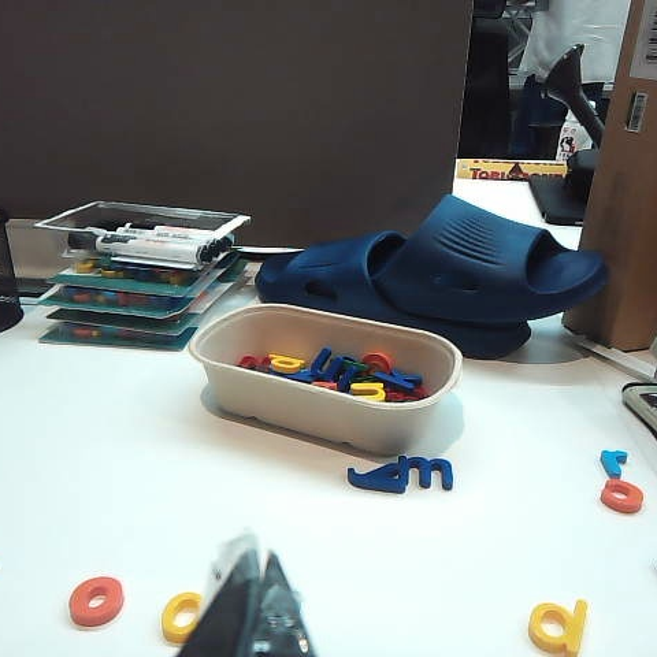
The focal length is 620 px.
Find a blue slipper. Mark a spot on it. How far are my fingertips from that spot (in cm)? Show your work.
Where the fingertips would meet: at (259, 568), depth ≈ 9.6 cm
Blue slipper: at (475, 266), depth ≈ 50.4 cm
Forward = object depth - fingertip depth = 50.4 - 9.6 = 40.8 cm
Right of the fingertips ≈ 13.7 cm
Down from the fingertips ≈ -8.6 cm
Distance = √(forward² + right² + down²) = √(40.8² + 13.7² + (-8.6)²) = 43.9 cm
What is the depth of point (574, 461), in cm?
40.1
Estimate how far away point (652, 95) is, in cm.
46.7
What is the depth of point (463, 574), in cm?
31.6
